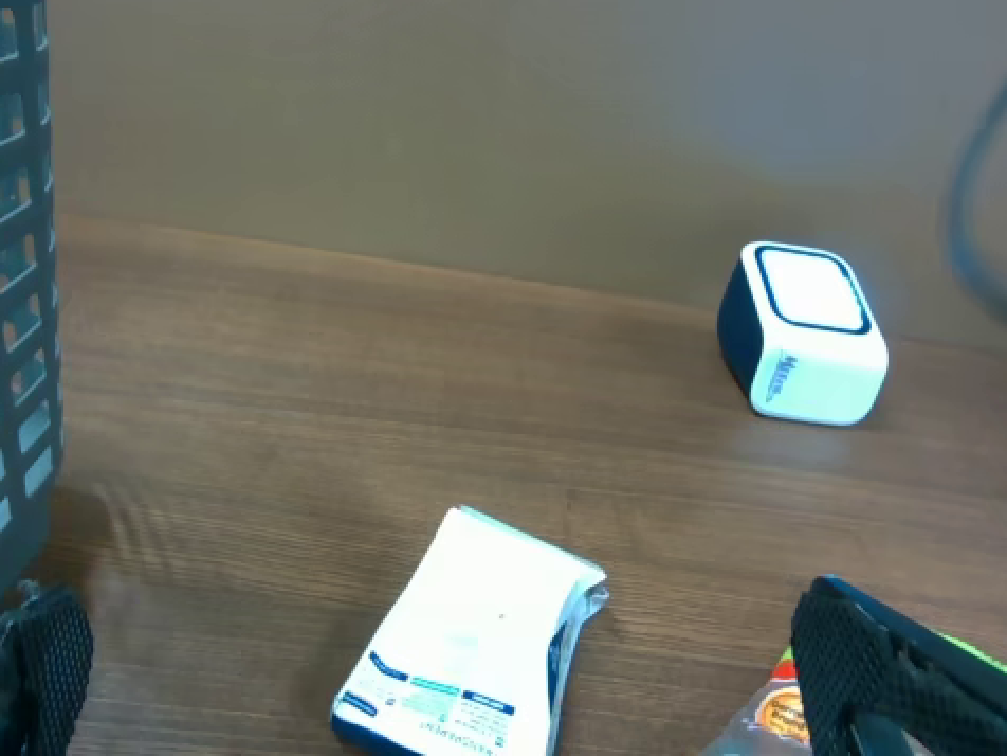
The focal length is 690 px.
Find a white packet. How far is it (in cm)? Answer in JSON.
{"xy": [451, 693], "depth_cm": 24.8}
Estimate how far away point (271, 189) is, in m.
0.601
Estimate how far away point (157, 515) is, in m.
0.333
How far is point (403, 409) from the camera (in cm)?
43.3
